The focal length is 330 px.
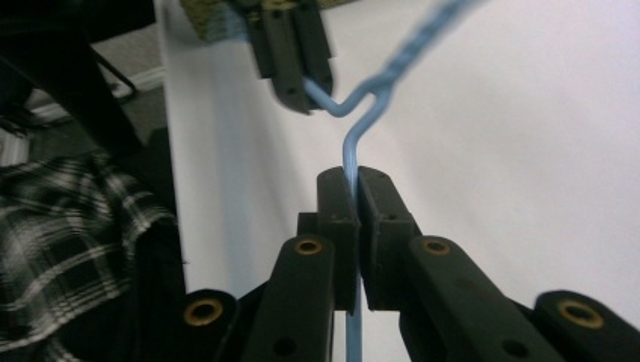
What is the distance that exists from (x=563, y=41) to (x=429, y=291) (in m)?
0.319

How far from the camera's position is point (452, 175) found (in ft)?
0.789

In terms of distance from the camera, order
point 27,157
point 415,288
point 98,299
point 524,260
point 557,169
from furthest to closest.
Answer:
point 27,157 > point 98,299 > point 557,169 > point 524,260 > point 415,288

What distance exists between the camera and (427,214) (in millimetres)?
231

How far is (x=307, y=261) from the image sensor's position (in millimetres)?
68

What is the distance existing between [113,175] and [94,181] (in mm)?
19

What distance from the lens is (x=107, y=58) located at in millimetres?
1286

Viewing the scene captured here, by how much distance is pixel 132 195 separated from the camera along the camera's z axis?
31.7cm

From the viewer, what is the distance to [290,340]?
0.165 feet

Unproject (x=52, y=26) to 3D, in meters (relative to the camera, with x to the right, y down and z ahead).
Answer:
(-0.273, -0.158, 0.333)

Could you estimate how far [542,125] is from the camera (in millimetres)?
248

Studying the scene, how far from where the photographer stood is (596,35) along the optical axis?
0.906 feet

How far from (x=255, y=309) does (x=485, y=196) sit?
0.212m

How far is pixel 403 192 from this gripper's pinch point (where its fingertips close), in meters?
0.138

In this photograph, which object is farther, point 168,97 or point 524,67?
point 168,97

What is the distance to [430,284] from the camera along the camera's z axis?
62mm

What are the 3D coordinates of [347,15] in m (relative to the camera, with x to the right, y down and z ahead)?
(0.028, -0.163, 0.323)

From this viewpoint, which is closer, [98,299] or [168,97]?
[98,299]

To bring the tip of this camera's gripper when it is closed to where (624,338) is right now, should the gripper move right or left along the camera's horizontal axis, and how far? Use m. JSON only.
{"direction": "right", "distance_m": 0.039}

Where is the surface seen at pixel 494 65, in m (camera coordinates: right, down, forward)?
(0.148, -0.098, 0.276)

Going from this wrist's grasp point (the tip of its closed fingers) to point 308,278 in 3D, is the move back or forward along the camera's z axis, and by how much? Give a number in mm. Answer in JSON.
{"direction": "back", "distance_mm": 49}

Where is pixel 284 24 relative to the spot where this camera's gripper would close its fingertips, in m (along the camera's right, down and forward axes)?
(-0.021, -0.062, 0.005)

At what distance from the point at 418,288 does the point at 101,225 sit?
0.324 metres

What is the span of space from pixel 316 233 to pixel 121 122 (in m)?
0.498

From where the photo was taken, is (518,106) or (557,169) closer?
(557,169)

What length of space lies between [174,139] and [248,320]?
258 mm

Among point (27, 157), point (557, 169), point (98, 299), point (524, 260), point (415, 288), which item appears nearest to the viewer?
point (415, 288)
